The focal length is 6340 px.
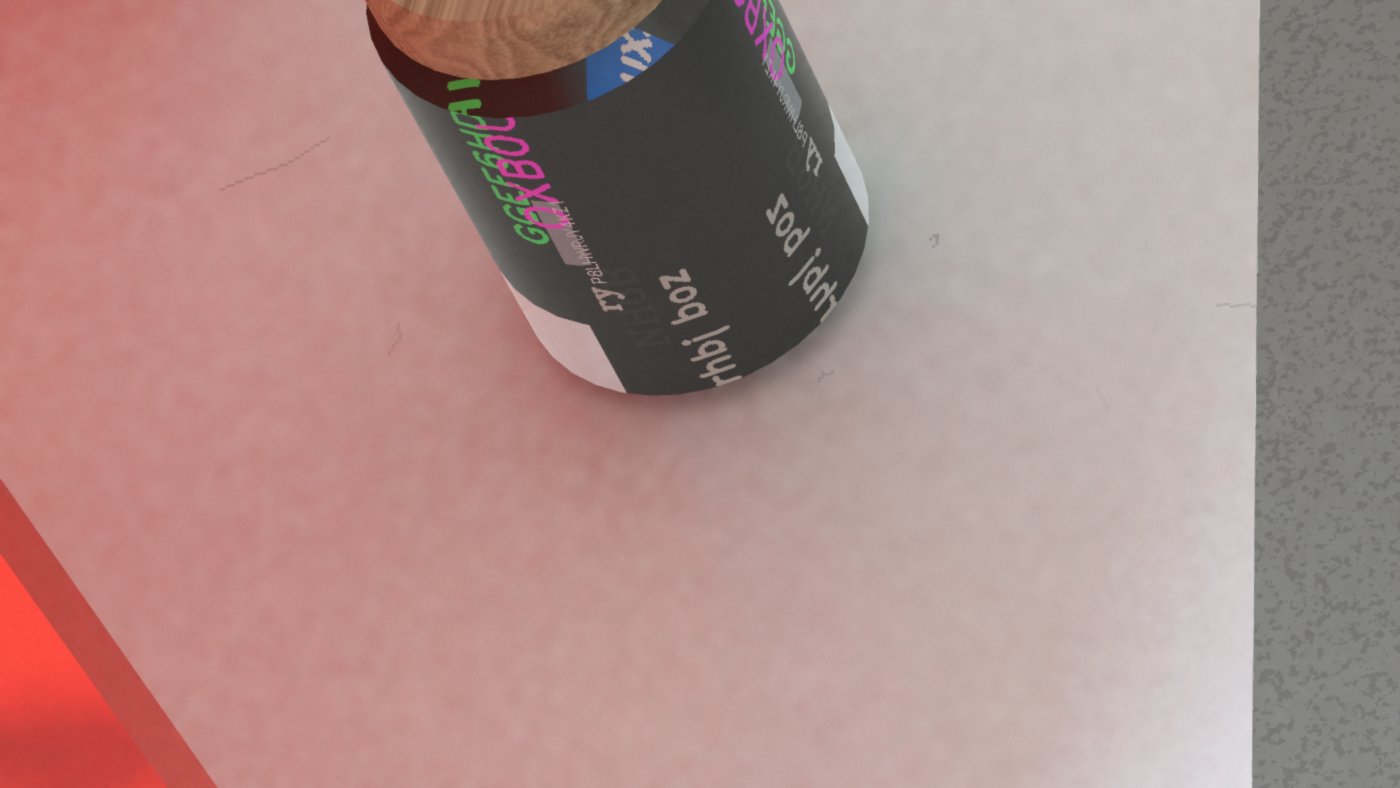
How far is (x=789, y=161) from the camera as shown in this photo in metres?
1.06

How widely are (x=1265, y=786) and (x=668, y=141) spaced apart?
0.73 meters

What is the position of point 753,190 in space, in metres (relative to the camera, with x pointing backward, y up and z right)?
(-1.057, 0.034, 0.009)

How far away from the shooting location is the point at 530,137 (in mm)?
1030

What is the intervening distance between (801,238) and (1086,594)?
80 millimetres

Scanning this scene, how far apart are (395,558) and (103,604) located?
0.05 m

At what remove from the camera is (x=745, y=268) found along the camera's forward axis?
3.499 ft

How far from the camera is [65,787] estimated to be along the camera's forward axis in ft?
2.57

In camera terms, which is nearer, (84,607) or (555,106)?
(84,607)

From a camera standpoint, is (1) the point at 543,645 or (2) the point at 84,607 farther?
(1) the point at 543,645

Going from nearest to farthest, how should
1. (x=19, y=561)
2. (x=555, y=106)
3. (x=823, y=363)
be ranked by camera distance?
(x=19, y=561), (x=555, y=106), (x=823, y=363)

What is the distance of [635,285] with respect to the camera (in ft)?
3.48

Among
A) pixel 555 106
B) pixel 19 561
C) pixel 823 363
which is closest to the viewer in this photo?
pixel 19 561

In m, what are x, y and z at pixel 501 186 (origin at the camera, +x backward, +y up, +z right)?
(-1.046, 0.034, -0.033)

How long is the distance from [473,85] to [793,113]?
0.203ft

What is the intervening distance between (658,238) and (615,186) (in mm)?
16

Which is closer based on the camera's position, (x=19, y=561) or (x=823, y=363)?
(x=19, y=561)

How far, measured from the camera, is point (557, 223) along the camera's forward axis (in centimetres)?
105.0

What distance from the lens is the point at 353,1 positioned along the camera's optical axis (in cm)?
117.1

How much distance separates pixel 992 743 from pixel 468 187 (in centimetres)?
12.7

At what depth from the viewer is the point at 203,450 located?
3.678 feet

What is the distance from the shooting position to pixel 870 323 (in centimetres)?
109.1

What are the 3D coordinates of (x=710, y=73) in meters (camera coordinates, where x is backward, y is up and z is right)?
(-1.035, 0.052, 0.002)
